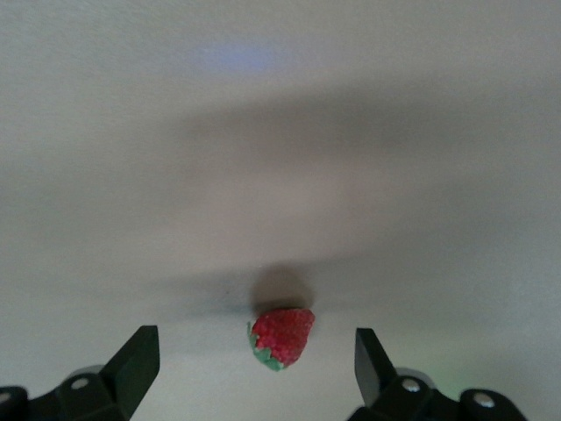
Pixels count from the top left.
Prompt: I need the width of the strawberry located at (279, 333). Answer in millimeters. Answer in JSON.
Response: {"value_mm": 30}

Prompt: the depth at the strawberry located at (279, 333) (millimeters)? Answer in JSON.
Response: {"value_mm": 172}

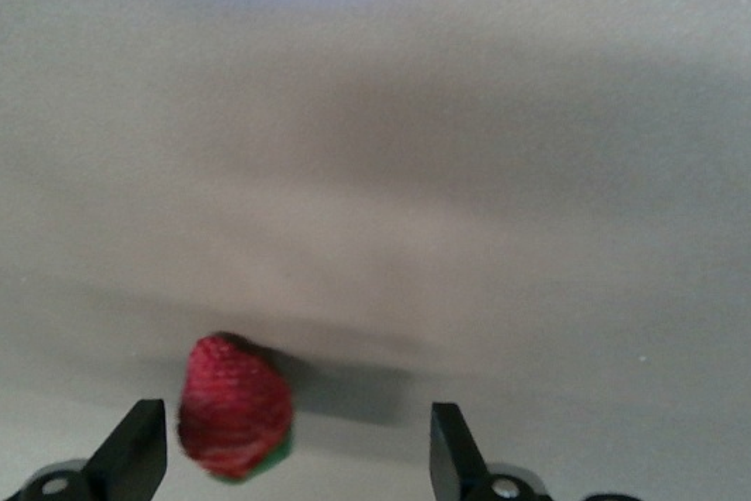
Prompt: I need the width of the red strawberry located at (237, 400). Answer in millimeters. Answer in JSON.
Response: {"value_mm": 30}

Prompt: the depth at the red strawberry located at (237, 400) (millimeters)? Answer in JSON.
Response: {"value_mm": 141}

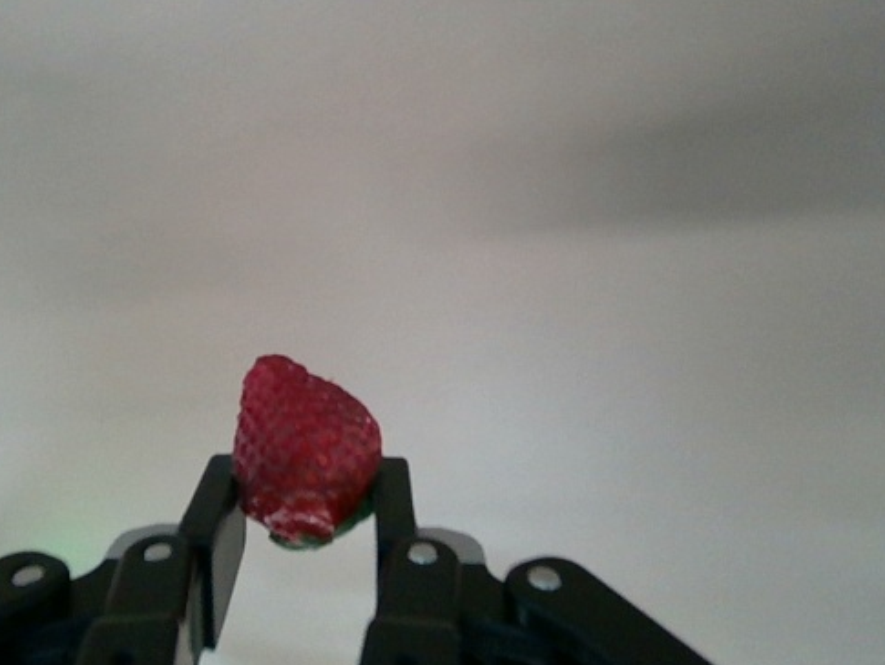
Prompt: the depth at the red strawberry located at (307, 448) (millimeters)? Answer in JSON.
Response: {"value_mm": 143}

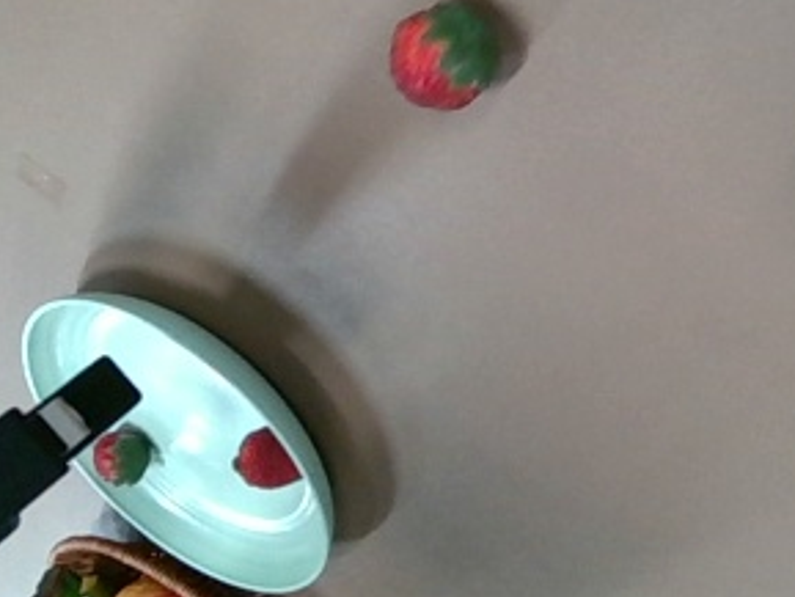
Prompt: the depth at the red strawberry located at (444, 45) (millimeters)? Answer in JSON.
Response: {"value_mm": 312}

